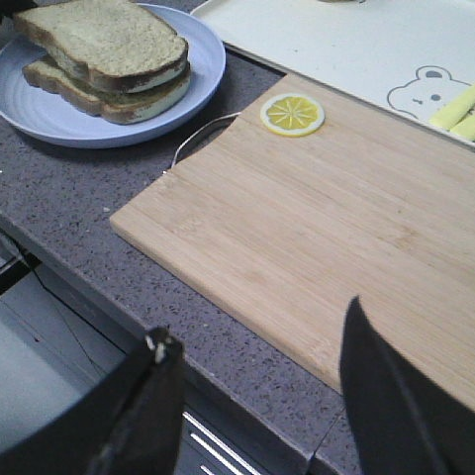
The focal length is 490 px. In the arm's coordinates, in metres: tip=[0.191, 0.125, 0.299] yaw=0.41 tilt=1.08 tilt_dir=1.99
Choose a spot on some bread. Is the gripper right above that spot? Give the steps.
Bread: at (112, 45)
Going straight down, the gripper lands: below the image
Error right in the image: about -0.129 m
Error up in the image: about 0.361 m
Image right, in the arm's axes = (cos(yaw), sin(yaw)) = (cos(0.41), sin(0.41)) = (0.917, 0.399)
Image up, in the arm's axes = (-sin(yaw), cos(yaw)) = (-0.399, 0.917)
Move = error right * image right + error up * image up = -0.129 * (0.917, 0.399) + 0.361 * (-0.399, 0.917) = (-0.262, 0.280) m
New position = tip + move = (0.191, 0.125) + (-0.262, 0.280) = (-0.071, 0.405) m
Length of the move = sqrt((-0.262)^2 + 0.280^2) = 0.383 m
Lined up (within 0.02 m)? 0.383 >= 0.02, so no
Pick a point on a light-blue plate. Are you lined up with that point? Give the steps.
Light-blue plate: at (36, 111)
Going straight down, the gripper lands: below the image
Error right in the image: about -0.210 m
Error up in the image: about 0.338 m
Image right, in the arm's axes = (cos(yaw), sin(yaw)) = (cos(0.41), sin(0.41)) = (0.917, 0.399)
Image up, in the arm's axes = (-sin(yaw), cos(yaw)) = (-0.399, 0.917)
Move = error right * image right + error up * image up = -0.210 * (0.917, 0.399) + 0.338 * (-0.399, 0.917) = (-0.327, 0.226) m
New position = tip + move = (0.191, 0.125) + (-0.327, 0.226) = (-0.136, 0.351) m
Length of the move = sqrt((-0.327)^2 + 0.226^2) = 0.397 m
Lined up (within 0.02 m)? 0.397 >= 0.02, so no
